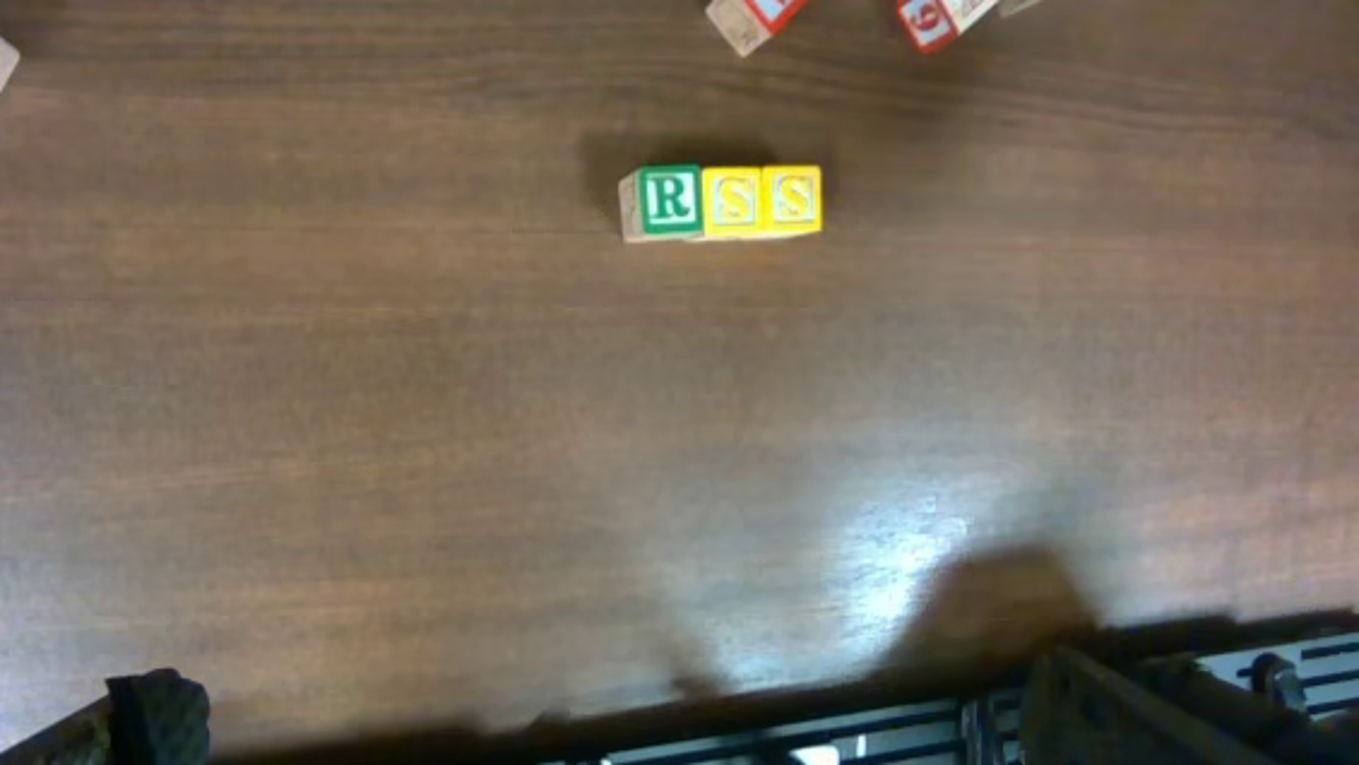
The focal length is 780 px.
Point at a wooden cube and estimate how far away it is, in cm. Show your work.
Location: (662, 188)
Edges: (660, 167), (660, 239)
Size in pixels = 239 − 167 = 72 px
True size ≈ 3.2 cm
Distance from the camera = focal length × true size ÷ size in pixels = 780 × 3.2 ÷ 72 = 34.7 cm
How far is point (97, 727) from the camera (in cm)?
7.7
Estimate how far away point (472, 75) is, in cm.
35.7
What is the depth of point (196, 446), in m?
0.347
